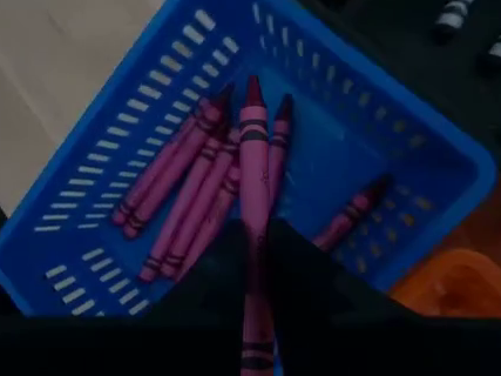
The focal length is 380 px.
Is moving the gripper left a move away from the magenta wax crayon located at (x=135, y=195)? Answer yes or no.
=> no
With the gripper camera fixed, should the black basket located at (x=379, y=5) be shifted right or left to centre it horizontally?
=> left
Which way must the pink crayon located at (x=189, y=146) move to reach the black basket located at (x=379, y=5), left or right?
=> right
